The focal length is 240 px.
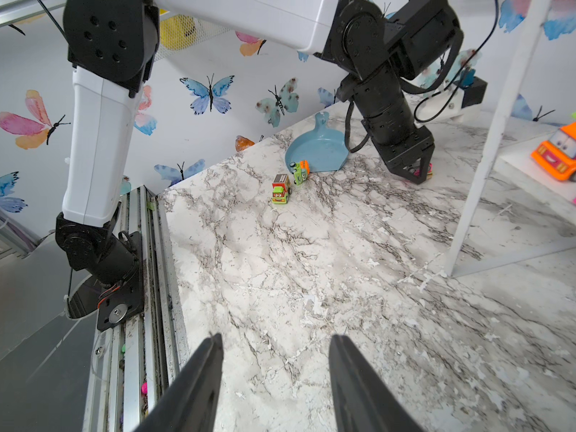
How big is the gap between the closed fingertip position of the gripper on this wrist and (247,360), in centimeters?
23.2

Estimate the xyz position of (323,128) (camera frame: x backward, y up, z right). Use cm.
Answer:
(-59.7, 19.9, 8.5)

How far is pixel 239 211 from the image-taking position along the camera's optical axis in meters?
0.491

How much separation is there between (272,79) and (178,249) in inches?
20.56

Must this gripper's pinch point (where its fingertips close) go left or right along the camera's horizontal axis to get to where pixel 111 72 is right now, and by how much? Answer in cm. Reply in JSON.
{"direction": "left", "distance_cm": 15.5}

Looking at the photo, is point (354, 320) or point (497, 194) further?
point (497, 194)

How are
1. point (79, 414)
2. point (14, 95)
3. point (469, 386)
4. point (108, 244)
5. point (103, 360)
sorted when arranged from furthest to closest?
point (14, 95), point (108, 244), point (103, 360), point (79, 414), point (469, 386)

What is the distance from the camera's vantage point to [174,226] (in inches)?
19.78

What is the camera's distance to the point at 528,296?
0.938 ft

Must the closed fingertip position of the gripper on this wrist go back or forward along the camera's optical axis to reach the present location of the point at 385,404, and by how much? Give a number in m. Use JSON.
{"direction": "back", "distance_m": 0.029}

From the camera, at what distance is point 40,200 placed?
541 millimetres

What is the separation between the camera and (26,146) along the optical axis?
1.605ft

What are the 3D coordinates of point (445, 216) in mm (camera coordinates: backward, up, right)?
(-380, -1, 233)

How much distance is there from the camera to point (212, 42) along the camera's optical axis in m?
0.585

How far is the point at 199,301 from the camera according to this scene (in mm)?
363

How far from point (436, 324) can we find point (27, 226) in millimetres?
857

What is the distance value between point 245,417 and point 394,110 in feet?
1.221

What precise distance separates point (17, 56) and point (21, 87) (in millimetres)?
52

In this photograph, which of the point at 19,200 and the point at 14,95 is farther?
the point at 19,200

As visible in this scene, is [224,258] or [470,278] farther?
[224,258]

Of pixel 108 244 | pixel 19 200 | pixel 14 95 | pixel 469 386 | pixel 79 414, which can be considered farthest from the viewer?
pixel 19 200

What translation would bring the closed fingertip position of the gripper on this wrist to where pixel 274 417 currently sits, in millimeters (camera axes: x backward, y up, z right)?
(-155, -144, -8)

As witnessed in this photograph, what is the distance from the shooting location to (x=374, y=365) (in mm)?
267

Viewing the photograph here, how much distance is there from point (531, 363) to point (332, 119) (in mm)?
584

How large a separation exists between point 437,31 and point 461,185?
232 mm

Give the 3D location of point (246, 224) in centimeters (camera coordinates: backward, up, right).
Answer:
(-46.0, -1.5, -8.1)

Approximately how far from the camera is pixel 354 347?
0.089 metres
